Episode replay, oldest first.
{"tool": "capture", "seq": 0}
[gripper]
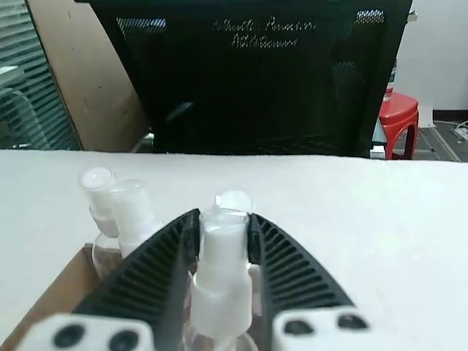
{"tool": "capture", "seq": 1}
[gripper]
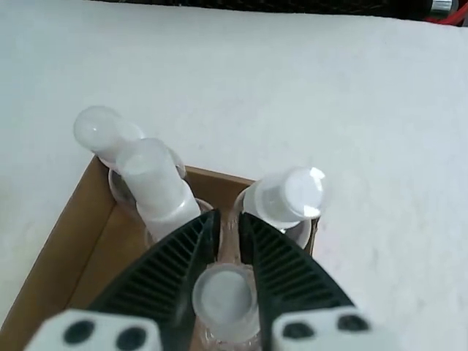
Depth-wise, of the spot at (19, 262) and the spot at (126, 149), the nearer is the spot at (126, 149).
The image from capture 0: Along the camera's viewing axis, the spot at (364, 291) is 0.27 m out.
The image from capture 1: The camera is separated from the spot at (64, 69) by 0.36 m.
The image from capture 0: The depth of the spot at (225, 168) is 0.45 m.
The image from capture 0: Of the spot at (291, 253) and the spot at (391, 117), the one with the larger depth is the spot at (391, 117).
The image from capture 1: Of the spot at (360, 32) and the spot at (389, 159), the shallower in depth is the spot at (389, 159).
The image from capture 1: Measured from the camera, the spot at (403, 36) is 0.34 m away.
